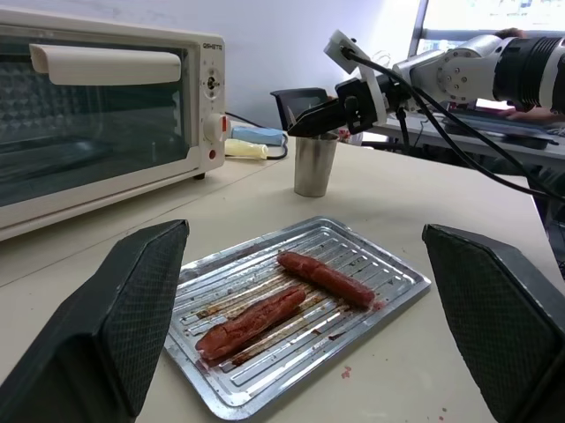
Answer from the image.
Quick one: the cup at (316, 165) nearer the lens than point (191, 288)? No
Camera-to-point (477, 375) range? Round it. 3 inches
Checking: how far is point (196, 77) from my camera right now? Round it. 17 inches
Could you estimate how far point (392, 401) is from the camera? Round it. 8 inches
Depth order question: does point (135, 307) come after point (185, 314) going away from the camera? No
